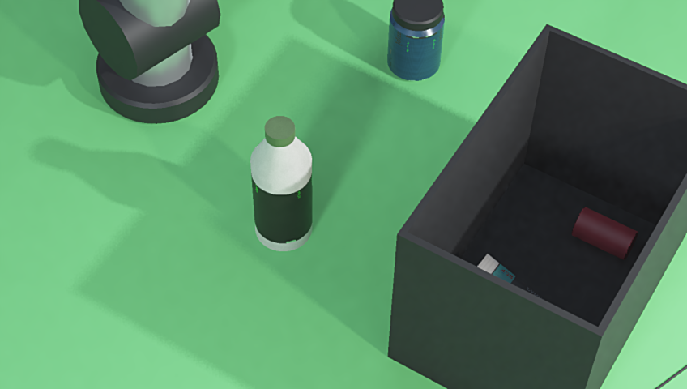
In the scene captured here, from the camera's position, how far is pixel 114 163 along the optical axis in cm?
154.2

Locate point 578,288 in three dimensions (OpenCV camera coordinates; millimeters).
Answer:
(247, 98, 1448)

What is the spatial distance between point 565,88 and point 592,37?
26.8 cm

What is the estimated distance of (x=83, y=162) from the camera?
1.542m

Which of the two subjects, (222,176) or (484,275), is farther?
(222,176)

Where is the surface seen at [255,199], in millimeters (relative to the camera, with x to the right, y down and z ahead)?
(-91, 5, 1426)

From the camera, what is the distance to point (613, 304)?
118.2cm

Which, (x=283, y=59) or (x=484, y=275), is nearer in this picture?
(x=484, y=275)

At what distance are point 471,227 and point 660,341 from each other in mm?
227

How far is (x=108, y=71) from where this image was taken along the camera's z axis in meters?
1.576

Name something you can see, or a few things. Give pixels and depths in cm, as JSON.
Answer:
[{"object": "jar", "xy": [416, 38], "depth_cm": 155.2}, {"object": "cylinder", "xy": [604, 233], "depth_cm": 145.3}]

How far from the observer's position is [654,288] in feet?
4.682

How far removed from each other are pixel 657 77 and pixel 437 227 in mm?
260

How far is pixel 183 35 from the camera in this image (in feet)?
4.930

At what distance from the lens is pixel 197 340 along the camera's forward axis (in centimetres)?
140.9

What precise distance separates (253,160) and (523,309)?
339mm

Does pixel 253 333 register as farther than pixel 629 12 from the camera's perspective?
No

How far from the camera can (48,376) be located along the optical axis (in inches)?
54.42
